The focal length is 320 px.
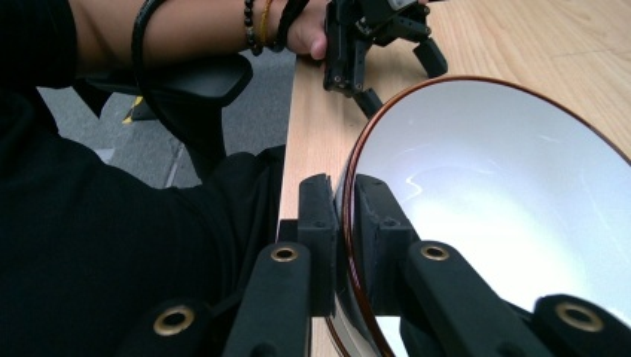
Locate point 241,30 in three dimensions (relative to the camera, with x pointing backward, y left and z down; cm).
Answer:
(-37.7, 8.6, -17.3)

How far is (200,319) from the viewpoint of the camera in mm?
55

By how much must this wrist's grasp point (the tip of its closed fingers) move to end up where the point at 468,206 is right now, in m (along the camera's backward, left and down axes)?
(-0.047, -0.067, 0.007)

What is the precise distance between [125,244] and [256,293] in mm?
231

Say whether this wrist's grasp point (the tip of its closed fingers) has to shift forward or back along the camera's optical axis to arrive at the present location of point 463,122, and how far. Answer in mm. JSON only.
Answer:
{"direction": "forward", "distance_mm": 32}

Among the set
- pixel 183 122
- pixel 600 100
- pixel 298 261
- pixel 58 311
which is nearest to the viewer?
pixel 298 261

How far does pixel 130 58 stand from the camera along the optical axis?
15.37 inches

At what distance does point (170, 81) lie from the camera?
0.402 meters

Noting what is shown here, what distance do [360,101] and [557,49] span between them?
0.807 ft

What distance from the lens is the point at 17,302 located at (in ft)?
0.603

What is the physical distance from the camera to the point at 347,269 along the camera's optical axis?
8.1 centimetres

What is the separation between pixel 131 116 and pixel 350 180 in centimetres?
156.6

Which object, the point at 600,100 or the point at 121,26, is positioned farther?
the point at 121,26

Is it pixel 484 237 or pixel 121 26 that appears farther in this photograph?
pixel 121 26

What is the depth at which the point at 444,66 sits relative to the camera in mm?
336

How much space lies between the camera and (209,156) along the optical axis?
51.3cm

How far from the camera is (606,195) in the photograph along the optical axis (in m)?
0.123

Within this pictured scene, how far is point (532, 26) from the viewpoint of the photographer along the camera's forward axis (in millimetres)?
391

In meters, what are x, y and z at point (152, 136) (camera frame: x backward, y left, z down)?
(-1.331, 0.671, -0.174)

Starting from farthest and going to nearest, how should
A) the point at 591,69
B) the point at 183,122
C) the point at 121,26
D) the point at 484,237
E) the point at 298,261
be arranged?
the point at 183,122, the point at 121,26, the point at 591,69, the point at 484,237, the point at 298,261

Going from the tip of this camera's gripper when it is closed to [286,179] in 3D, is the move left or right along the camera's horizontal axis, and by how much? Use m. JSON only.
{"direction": "left", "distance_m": 0.035}

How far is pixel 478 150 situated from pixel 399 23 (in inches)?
8.37

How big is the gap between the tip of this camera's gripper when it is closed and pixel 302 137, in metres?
0.224

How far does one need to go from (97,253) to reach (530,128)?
10.64 inches

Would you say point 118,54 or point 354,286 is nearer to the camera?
point 354,286

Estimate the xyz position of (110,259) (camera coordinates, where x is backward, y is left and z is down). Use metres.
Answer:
(-0.230, 0.146, 0.058)

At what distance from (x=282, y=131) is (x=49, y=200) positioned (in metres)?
1.049
